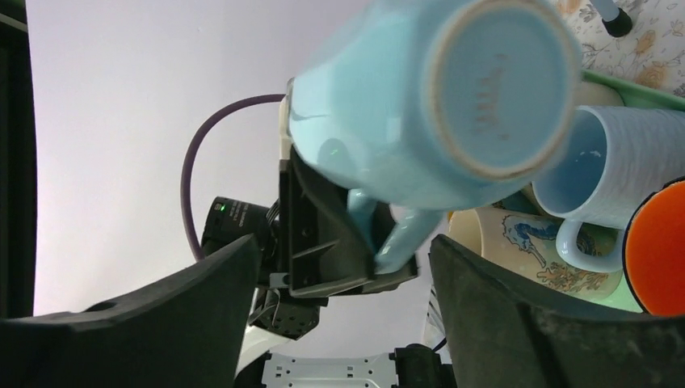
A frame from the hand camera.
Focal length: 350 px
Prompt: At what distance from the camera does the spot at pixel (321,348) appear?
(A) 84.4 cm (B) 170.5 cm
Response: (A)

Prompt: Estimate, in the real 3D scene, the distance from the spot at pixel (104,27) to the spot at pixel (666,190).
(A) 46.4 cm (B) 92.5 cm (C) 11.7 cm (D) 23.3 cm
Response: (B)

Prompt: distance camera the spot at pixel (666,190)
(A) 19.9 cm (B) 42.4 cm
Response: (A)

